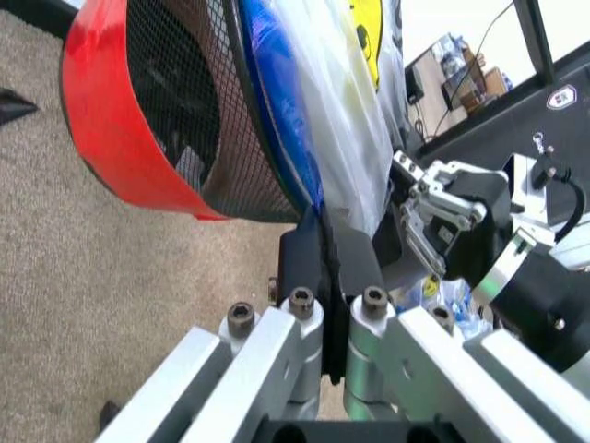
larger camera distance pixel column 304, row 246 or pixel column 540, row 108: Pixel column 540, row 108.
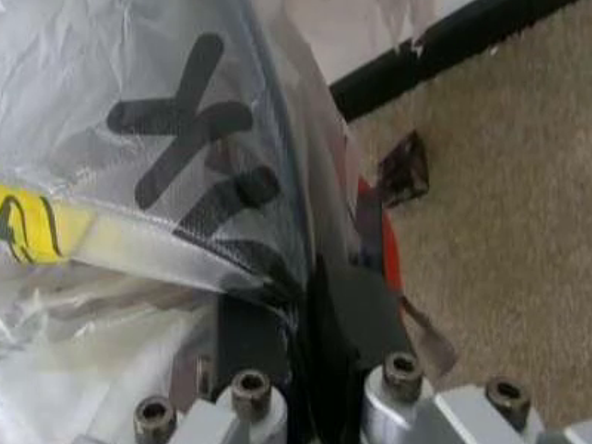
larger camera distance pixel column 524, row 120 or pixel column 385, row 385: Pixel column 524, row 120.
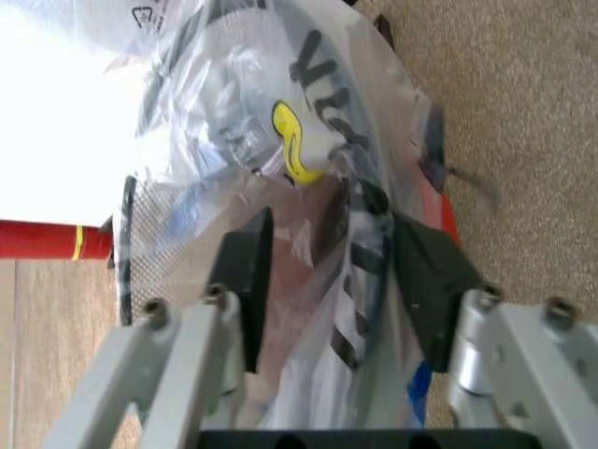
larger camera distance pixel column 448, row 53 or pixel column 76, row 268: Pixel column 76, row 268.
